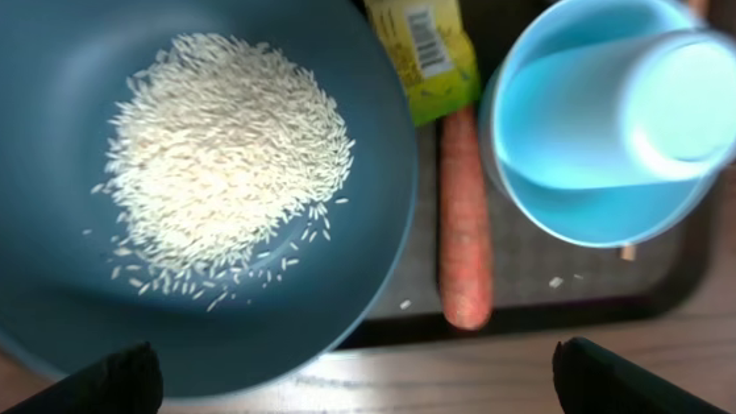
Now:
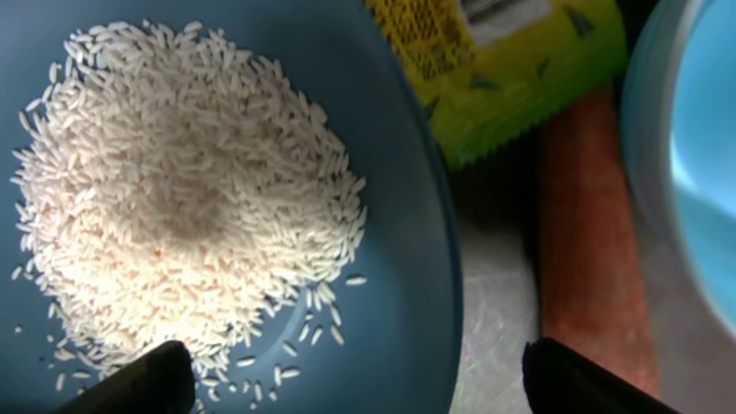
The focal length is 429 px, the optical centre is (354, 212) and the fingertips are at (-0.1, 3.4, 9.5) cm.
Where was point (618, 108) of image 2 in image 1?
[477, 115]
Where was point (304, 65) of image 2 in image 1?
[328, 76]
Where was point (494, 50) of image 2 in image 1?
[430, 80]
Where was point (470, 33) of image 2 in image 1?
[421, 72]
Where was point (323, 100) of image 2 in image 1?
[335, 95]
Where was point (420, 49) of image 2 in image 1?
[403, 74]
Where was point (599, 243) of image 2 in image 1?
[467, 177]
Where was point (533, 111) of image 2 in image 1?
[444, 108]
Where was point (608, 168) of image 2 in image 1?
[472, 143]
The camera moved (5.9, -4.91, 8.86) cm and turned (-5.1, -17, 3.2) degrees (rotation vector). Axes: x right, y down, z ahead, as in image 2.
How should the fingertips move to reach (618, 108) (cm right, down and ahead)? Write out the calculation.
In image 1: (477, 115)
Lens distortion: small
With the camera's turn undone = (477, 115) rotated by (5.1, 17, -3.2) degrees = (630, 44)
Disparity in y = 44 - 108 = -64 px
Pixels from centre = 44 - 212 = -168 px
Depth = (focal length * move down - pixels from centre * move ahead) / disparity = (429 * (-4.91) - (-168) * 8.86) / (-64) = (-2106.39 - (-1488.48)) / (-64) = -617.91 / (-64) = 9.7 cm
Right of the camera = (x - centre x) * depth / focal length = (618 - 354) * 9.7 / 429 = 6.0 cm
Down from the camera = (y - centre y) * depth / focal length = (108 - 212) * 9.7 / 429 = -2.4 cm
Offset = (right, down, depth) - fingertips = (6.0, -2.4, 9.7) - (-0.1, 3.4, 9.5) = (6.1, -5.8, 0.2) cm
Is that point where the fingertips would close? no
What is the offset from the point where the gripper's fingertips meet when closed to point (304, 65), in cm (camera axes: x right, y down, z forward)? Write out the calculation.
In image 1: (328, 76)
Lens distortion: small
With the camera's turn undone = (328, 76) rotated by (5.1, 17, -3.2) degrees = (449, 27)
Disparity in x = 449 - 304 = 145 px
Pixels from centre = 449 - 354 = 95 px
Depth = (focal length * move right - pixels from centre * move ahead) / disparity = (429 * 5.9 - 95 * 8.86) / 145 = (2531.1 - 841.7) / 145 = 1689.4 / 145 = 11.7 cm
Right of the camera = (x - centre x) * depth / focal length = (304 - 354) * 11.7 / 429 = -1.4 cm
Down from the camera = (y - centre y) * depth / focal length = (65 - 212) * 11.7 / 429 = -4.0 cm
Offset = (right, down, depth) - fingertips = (-1.4, -4.0, 11.7) - (-0.1, 3.4, 9.5) = (-1.3, -7.4, 2.2) cm
Is that point where the fingertips would close? no
